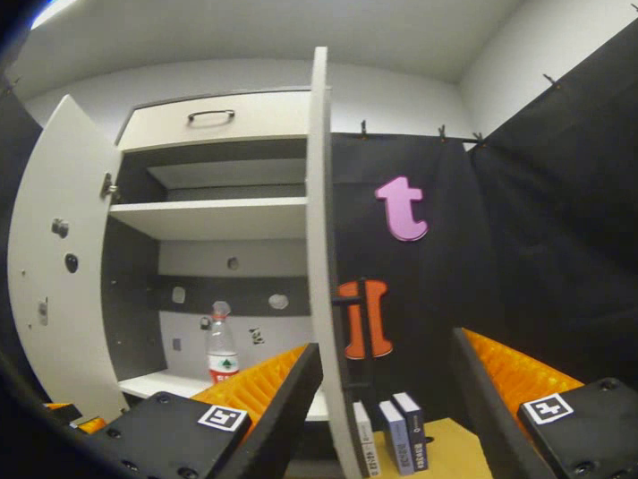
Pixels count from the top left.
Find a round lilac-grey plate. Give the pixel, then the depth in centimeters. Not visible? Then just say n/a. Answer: n/a
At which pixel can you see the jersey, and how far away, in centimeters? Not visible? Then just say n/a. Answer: n/a
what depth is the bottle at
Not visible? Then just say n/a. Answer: 52.5 cm
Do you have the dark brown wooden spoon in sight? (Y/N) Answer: N
